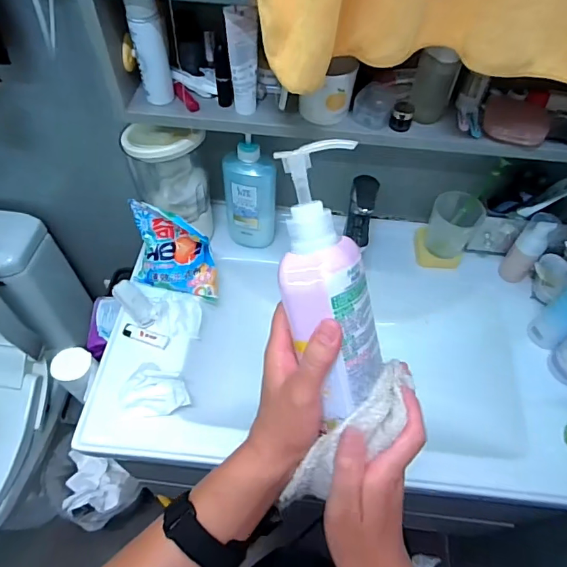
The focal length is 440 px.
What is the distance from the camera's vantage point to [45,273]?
3.379 feet

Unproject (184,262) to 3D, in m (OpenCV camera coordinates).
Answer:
(-0.173, -0.036, 0.770)

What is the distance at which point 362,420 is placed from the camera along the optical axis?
0.332 metres

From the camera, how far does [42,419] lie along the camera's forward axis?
104.4 centimetres

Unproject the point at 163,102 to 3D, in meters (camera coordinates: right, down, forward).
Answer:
(-0.165, -0.248, 0.608)

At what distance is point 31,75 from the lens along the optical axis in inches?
28.59

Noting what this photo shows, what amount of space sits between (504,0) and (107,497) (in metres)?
1.270

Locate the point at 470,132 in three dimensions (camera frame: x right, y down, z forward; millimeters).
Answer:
(250, -202, 593)

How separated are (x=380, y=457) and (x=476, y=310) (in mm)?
610

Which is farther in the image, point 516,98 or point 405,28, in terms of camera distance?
point 516,98

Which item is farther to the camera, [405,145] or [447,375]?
[447,375]

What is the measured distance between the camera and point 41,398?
1.038 m

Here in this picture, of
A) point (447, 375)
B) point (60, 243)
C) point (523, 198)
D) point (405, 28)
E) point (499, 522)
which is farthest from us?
point (60, 243)

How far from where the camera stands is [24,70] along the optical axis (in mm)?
715

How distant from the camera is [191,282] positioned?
777mm

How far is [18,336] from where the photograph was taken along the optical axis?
942 millimetres

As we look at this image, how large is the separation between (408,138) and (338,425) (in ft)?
1.369

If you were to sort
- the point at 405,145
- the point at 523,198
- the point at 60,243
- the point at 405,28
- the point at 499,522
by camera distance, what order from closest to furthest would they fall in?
the point at 405,28
the point at 405,145
the point at 523,198
the point at 499,522
the point at 60,243

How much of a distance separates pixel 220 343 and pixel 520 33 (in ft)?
1.999

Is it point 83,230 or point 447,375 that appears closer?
point 447,375

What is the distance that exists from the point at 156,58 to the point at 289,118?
0.609 ft

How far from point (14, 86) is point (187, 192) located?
1.142 ft

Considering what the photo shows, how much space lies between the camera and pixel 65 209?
1.001 meters
